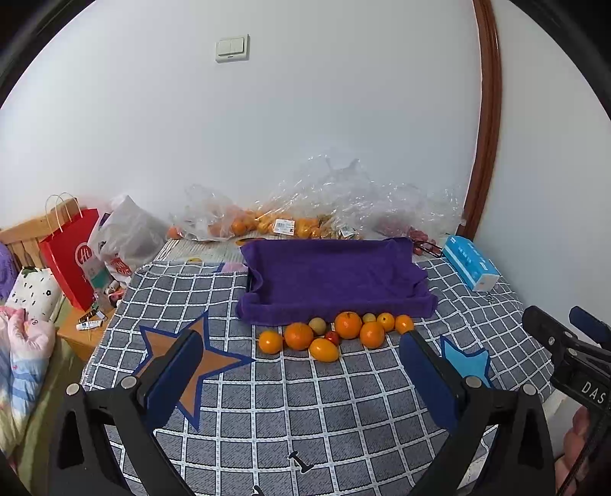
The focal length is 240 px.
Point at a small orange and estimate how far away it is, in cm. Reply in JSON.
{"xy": [348, 322], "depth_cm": 33.3}
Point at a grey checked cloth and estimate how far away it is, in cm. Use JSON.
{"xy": [353, 416], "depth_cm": 24.1}
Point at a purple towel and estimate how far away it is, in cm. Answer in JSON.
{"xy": [302, 279], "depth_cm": 45.5}
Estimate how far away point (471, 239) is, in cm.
69.7
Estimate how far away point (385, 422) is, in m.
0.231
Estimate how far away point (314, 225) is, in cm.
59.9
